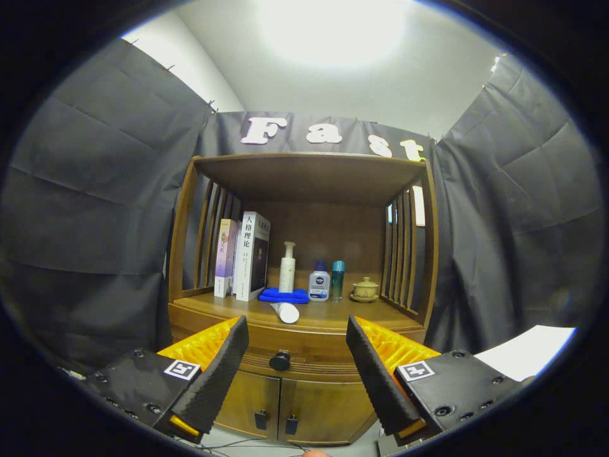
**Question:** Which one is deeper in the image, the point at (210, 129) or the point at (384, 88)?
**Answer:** the point at (384, 88)

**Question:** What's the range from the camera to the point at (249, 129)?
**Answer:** 1.45 metres

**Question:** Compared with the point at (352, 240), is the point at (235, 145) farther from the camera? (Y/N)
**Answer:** Y

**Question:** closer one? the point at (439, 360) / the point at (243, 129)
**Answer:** the point at (439, 360)

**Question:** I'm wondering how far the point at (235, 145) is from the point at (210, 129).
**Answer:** 0.30 metres

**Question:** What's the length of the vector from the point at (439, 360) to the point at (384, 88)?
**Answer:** 3.15 metres

